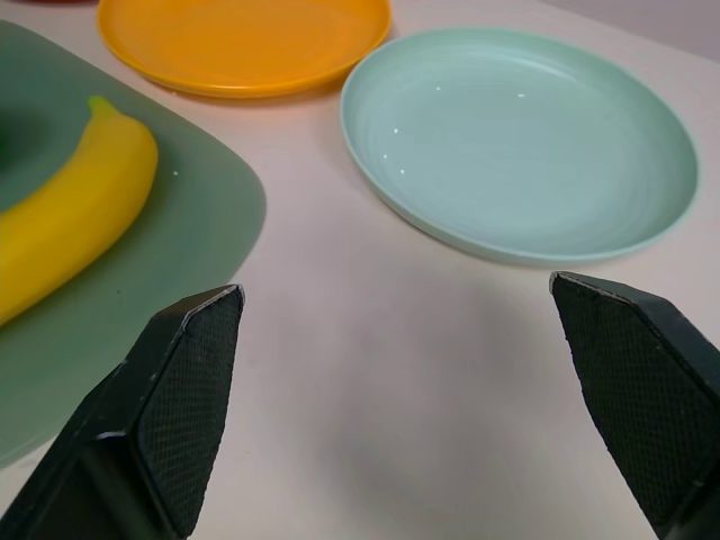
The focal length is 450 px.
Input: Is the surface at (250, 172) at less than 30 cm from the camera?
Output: yes
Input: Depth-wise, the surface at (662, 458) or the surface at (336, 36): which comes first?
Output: the surface at (662, 458)
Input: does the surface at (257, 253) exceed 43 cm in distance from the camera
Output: no
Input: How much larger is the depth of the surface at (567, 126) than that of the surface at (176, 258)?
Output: approx. 7.5 cm
